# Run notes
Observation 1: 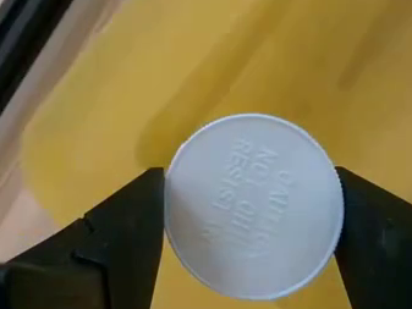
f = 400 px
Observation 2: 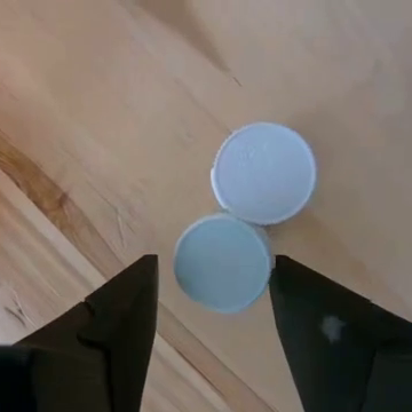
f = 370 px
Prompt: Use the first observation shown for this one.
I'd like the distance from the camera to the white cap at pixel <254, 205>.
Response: 93 mm

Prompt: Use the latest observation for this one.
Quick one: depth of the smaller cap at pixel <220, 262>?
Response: 99 mm

